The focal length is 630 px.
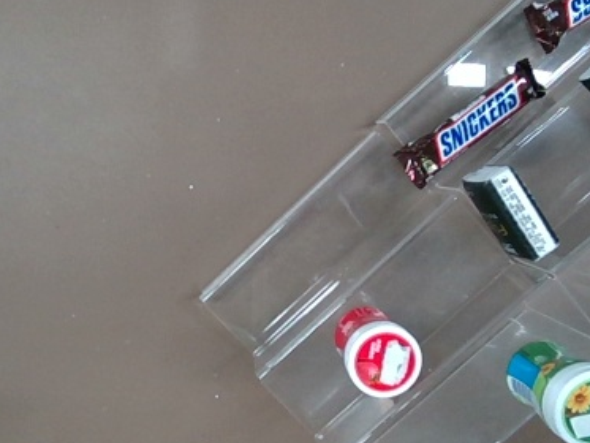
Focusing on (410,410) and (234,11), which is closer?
(410,410)

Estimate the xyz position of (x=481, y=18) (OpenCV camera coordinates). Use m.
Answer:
(0.167, -0.182, 0.599)

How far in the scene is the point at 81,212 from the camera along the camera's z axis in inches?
23.28

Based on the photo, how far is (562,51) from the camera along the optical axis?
57.8cm

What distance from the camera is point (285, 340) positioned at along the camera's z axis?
1.946 feet

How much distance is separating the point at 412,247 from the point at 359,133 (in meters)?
0.12

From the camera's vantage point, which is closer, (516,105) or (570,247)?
(516,105)

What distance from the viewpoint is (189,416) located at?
1.993 ft

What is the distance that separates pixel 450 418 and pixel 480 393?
0.03 metres

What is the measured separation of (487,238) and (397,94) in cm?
16.1

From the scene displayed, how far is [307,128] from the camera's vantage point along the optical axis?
23.53 inches

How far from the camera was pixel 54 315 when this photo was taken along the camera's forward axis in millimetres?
596

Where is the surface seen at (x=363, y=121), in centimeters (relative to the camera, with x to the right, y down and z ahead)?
(6.2, -9.3, 59.9)

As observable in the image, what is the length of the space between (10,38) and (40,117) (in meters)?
0.07

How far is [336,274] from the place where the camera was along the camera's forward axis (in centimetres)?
59.9

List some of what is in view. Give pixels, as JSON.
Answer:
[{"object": "stepped acrylic stand", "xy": [492, 214]}]

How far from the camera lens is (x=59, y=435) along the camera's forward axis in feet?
1.98
